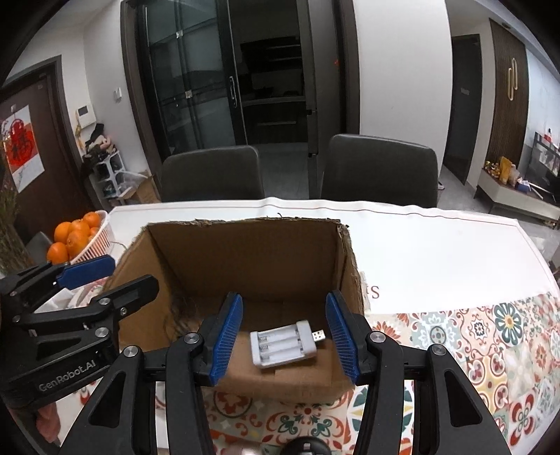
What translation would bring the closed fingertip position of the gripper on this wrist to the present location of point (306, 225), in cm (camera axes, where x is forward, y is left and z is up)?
(7.2, -2.1, 5.1)

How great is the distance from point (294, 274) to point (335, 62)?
1.372 metres

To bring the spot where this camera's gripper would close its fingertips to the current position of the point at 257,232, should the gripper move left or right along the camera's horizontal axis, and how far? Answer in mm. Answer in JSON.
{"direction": "left", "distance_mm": 27}

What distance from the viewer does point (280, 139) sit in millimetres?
2926

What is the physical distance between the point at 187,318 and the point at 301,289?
6.73 inches

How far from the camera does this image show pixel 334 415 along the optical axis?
0.179 m

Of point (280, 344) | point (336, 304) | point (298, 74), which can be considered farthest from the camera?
point (298, 74)

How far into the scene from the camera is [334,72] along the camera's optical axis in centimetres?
100.4

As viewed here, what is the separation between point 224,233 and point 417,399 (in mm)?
210

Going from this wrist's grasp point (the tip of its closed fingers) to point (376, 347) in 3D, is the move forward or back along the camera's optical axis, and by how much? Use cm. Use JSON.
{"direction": "back", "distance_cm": 6.3}

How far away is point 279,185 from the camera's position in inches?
81.03

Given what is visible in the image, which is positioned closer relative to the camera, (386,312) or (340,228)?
(340,228)

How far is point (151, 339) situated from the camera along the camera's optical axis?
0.210 m

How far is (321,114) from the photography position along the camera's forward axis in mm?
1227

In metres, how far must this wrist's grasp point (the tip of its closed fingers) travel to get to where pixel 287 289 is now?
0.144

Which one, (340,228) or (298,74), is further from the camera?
(298,74)

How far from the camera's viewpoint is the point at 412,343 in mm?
229

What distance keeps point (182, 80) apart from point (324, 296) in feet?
5.189

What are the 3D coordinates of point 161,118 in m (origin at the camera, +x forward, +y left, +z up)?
(1.237, 0.912, 0.917)

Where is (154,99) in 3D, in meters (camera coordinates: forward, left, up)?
(1.126, 0.949, 1.049)

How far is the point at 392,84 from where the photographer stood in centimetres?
82.4

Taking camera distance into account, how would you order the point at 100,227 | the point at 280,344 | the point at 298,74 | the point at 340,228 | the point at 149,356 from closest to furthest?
the point at 149,356 < the point at 340,228 < the point at 280,344 < the point at 100,227 < the point at 298,74

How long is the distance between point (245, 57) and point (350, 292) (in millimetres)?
3396

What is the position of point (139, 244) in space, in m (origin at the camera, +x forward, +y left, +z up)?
(0.211, 0.167, -0.003)

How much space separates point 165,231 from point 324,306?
0.224m

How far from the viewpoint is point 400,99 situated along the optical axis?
873 mm

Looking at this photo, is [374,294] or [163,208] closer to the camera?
[374,294]
